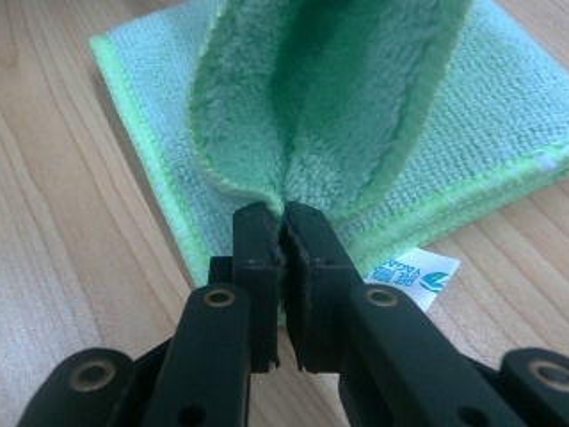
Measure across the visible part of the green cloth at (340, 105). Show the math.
Actual span ≈ 10.4 cm
Edges: (153, 189), (518, 27)
Span in the image = √((518 - 153)² + (189 - 27)²) = 399 px
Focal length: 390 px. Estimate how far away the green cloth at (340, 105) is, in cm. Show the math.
Distance = focal length · actual span / span in the image = 390 · 10.4 / 399 = 10.2 cm
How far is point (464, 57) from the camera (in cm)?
9.7
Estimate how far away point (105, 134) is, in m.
0.14
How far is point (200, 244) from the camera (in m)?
0.10
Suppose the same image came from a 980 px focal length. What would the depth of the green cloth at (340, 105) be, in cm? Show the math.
Distance = focal length · actual span / span in the image = 980 · 10.4 / 399 = 25.5 cm
